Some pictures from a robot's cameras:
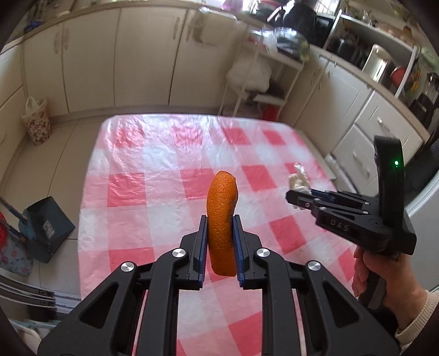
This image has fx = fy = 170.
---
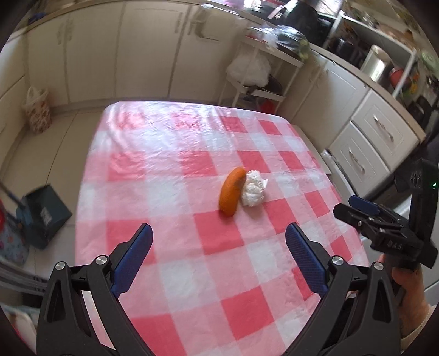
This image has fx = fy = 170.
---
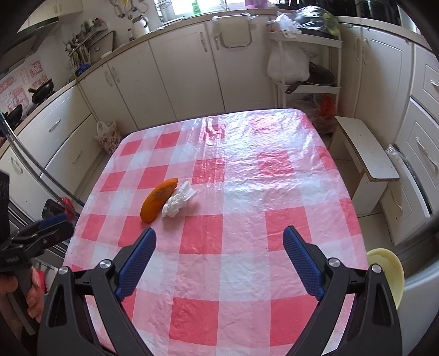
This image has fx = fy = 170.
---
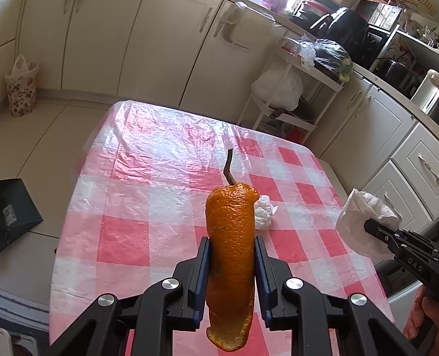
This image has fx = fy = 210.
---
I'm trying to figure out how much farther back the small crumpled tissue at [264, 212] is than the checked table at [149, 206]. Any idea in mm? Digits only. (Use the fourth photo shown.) 38
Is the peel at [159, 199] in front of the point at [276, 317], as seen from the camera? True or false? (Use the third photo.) False.
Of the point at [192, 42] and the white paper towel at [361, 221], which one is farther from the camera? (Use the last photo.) point at [192, 42]
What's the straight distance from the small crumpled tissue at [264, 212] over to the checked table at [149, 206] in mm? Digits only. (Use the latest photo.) 153
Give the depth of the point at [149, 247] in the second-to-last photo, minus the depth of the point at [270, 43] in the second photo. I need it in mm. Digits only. -517
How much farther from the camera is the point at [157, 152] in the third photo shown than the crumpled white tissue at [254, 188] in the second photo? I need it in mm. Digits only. 106
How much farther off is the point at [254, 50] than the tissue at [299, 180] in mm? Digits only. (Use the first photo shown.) 442
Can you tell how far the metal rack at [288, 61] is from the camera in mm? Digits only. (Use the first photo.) 701
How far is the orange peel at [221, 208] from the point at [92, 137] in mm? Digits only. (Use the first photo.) 1044
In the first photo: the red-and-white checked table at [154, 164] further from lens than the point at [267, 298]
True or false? True.
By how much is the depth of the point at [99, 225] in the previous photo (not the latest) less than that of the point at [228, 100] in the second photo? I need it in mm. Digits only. 840
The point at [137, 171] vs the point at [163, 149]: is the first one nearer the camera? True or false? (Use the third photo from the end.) True.
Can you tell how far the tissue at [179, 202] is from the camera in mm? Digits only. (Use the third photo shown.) 230
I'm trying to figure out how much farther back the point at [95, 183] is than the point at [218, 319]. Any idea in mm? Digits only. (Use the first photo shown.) 61
